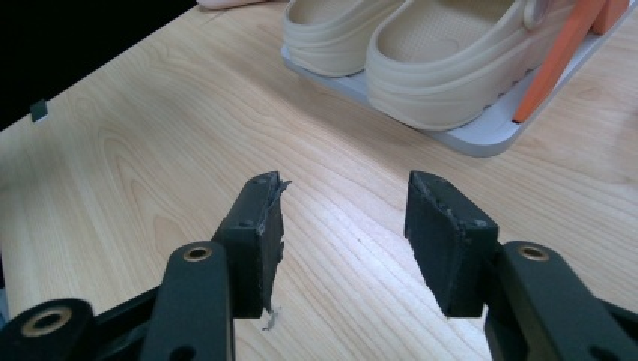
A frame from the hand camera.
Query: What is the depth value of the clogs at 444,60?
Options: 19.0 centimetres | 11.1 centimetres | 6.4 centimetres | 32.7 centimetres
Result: 19.0 centimetres
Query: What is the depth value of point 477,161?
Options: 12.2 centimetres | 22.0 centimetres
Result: 22.0 centimetres
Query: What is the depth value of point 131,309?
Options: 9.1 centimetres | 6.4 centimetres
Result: 6.4 centimetres
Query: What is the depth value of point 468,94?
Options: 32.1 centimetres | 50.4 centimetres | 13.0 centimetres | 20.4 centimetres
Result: 20.4 centimetres
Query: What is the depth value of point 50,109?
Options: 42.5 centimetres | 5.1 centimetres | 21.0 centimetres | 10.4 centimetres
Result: 42.5 centimetres
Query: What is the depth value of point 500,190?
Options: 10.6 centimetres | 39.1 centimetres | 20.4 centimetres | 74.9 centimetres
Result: 20.4 centimetres
